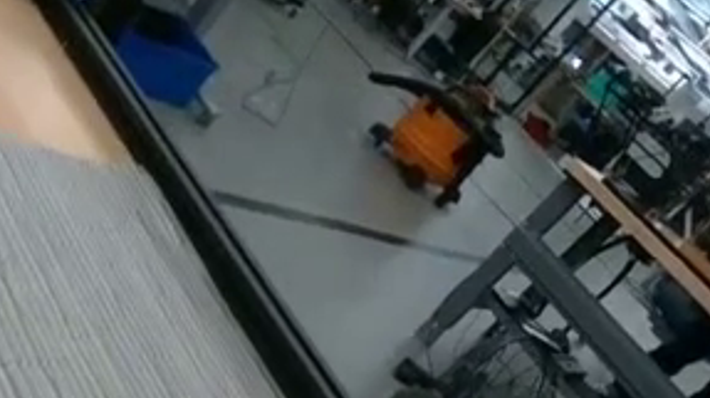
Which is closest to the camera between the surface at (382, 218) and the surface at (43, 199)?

The surface at (43, 199).

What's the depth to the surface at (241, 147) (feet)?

9.9 feet.

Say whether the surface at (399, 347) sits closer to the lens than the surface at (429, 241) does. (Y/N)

Y.

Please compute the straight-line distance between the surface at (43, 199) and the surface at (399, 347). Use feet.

7.5 feet.

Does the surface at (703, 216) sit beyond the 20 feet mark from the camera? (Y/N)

N.

